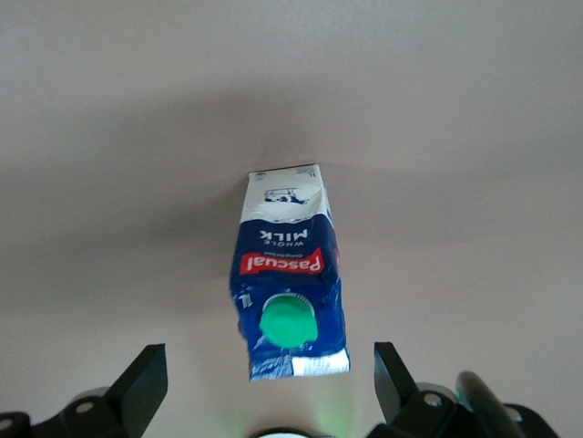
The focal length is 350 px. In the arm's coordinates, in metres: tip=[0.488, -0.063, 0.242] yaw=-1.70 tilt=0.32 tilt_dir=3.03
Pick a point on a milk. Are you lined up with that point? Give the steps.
Milk: pixel (287, 273)
Spot straight below the gripper: (275, 250)
Gap right in the picture ~ 0.009 m
Gap up in the picture ~ -0.005 m
Picture right, in the arm's axes = (cos(yaw), sin(yaw)) = (cos(-1.70), sin(-1.70)) = (-0.129, -0.992)
Picture up, in the arm's axes = (-sin(yaw), cos(yaw)) = (0.992, -0.129)
Move = gap right * picture right + gap up * picture up = 0.009 * (-0.129, -0.992) + (-0.005) * (0.992, -0.129) = (-0.006, -0.008) m
New position = tip + move = (0.488, -0.063) + (-0.006, -0.008) = (0.482, -0.071) m
Length of the move = sqrt((-0.006)**2 + (-0.008)**2) = 0.010 m
Lined up (within 0.02 m)? 0.010 < 0.02, so yes
